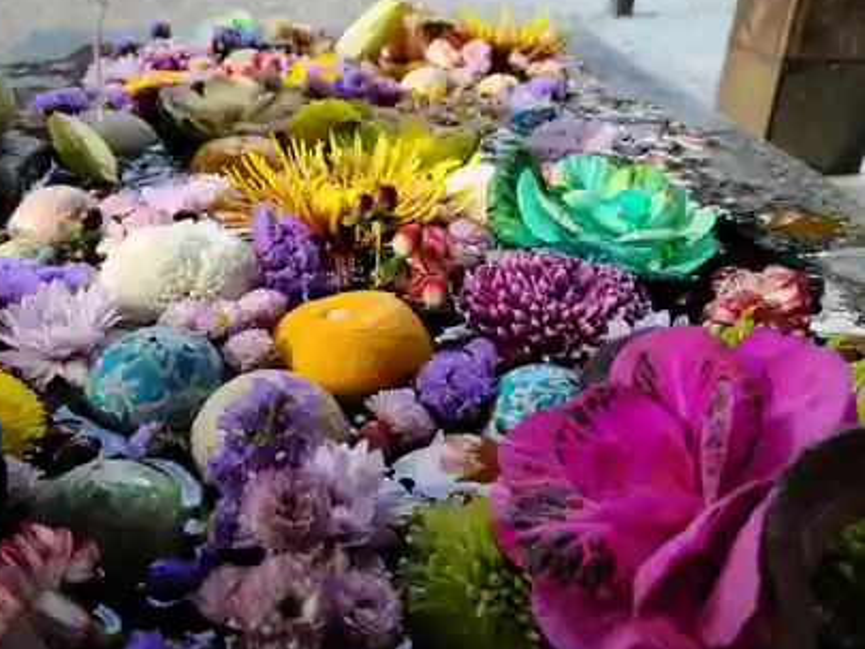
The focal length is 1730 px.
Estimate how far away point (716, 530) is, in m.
0.756
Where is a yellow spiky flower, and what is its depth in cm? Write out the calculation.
Location: (338, 182)
Endpoints: (233, 186), (458, 165)
Apparent span = sqrt((458 - 233)^2 + (186 - 165)^2) = 226 px
Actual span ≈ 14.4 cm
Depth = focal length * actual span / apparent span = 1730 * 14.4 / 226 = 110.2 cm
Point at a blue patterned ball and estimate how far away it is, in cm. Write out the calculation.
Location: (154, 376)
Endpoints: (86, 391), (223, 363)
Apparent span = sqrt((223 - 86)^2 + (391 - 363)^2) = 140 px
Actual span ≈ 7.4 cm
Depth = focal length * actual span / apparent span = 1730 * 7.4 / 140 = 91.4 cm
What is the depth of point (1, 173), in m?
1.161
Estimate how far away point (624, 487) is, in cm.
77.9
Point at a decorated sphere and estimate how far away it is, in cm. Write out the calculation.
Location: (118, 513)
Endpoints: (39, 487), (184, 534)
Apparent span = sqrt((184 - 39)^2 + (534 - 487)^2) = 152 px
Actual span ≈ 7.3 cm
Depth = focal length * actual span / apparent span = 1730 * 7.3 / 152 = 83.1 cm
